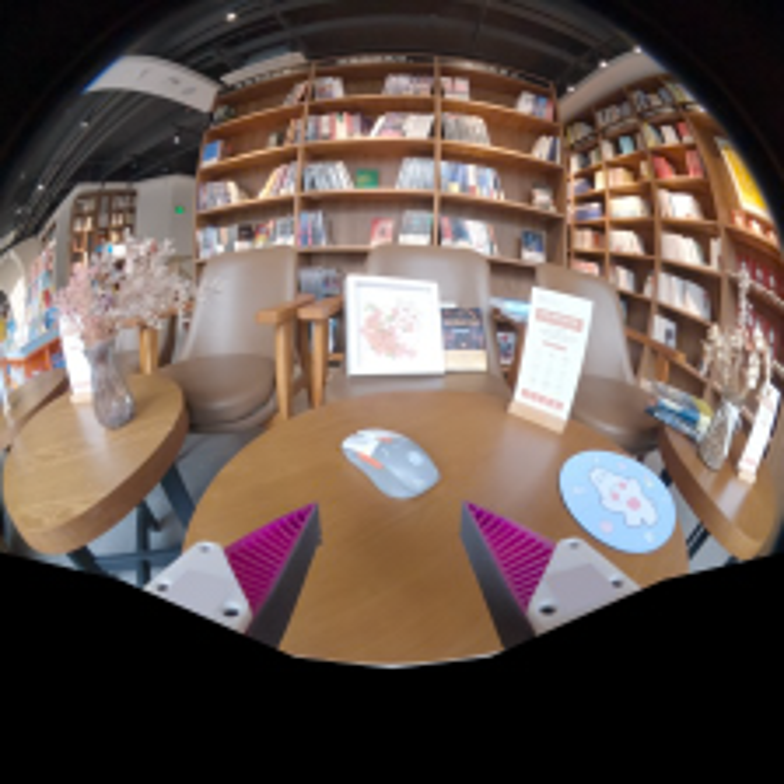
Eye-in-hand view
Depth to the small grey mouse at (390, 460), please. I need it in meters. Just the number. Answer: 0.326
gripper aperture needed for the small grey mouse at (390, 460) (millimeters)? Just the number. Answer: 59
